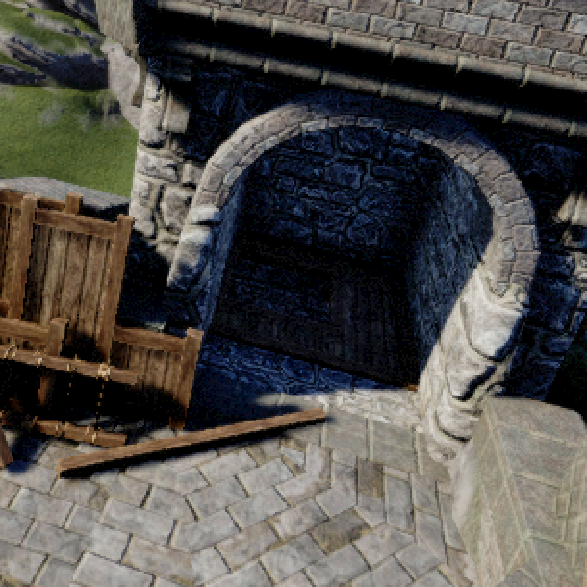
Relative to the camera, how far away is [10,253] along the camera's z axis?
21.1 feet

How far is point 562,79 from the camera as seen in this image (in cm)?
517

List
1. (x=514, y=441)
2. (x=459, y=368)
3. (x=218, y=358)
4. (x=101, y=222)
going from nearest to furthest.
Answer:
1. (x=101, y=222)
2. (x=514, y=441)
3. (x=459, y=368)
4. (x=218, y=358)

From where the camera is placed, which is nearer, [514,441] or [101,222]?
[101,222]

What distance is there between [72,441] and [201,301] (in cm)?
197

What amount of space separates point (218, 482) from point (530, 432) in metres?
3.11

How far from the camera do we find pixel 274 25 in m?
5.06

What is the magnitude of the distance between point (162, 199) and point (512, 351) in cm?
394

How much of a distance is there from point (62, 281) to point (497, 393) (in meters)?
4.71

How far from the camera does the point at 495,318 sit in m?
6.69

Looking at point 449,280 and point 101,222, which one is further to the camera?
point 449,280

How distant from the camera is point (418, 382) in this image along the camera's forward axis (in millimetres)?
8796

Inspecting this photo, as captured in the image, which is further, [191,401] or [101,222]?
[191,401]

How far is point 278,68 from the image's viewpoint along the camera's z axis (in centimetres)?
537

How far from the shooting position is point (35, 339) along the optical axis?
6.38 m

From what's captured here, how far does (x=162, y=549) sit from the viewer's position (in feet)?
19.5

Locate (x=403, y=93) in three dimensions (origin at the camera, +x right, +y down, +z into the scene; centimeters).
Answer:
(96, -179, 542)

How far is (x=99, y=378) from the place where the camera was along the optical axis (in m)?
6.77

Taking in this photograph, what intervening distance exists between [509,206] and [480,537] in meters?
3.17

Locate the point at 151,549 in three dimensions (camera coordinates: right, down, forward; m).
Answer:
(-1.31, 2.20, 5.90)

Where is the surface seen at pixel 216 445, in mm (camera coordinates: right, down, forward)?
(-871, 1559, 7004)

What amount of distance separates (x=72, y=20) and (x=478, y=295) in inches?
2303

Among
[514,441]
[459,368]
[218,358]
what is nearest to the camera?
[514,441]
